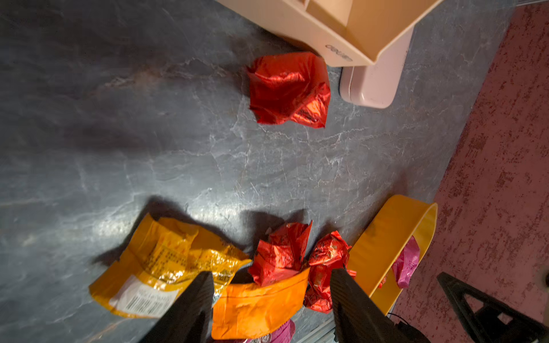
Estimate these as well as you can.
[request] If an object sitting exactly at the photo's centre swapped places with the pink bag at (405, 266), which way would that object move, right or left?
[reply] right
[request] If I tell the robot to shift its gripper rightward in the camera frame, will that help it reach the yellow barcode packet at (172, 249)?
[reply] no
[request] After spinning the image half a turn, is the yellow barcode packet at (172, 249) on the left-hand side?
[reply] no
